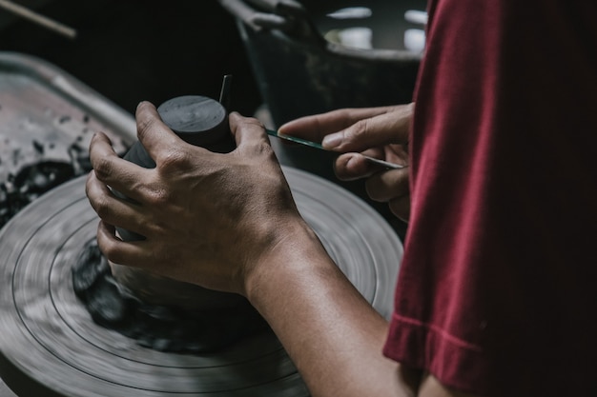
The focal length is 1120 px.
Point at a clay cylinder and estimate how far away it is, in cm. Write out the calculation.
Pixel: (198, 133)
Edges: (168, 305), (195, 95)
Size in pixels = sqrt((195 - 168)**2 + (305 - 95)**2) = 212 px
Actual size ~ 16.4 cm
Distance from the camera = focal length * actual size / size in pixels = 1120 * 16.4 / 212 = 86.6 cm
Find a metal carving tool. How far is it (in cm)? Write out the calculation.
Pixel: (320, 148)
Edges: (265, 130), (404, 167)
Size in pixels = sqrt((404 - 265)**2 + (167 - 130)**2) = 144 px
Actual size ~ 11.7 cm
Distance from the camera = focal length * actual size / size in pixels = 1120 * 11.7 / 144 = 91.0 cm
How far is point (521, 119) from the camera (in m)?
0.648
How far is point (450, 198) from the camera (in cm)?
67.1
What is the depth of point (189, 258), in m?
0.815
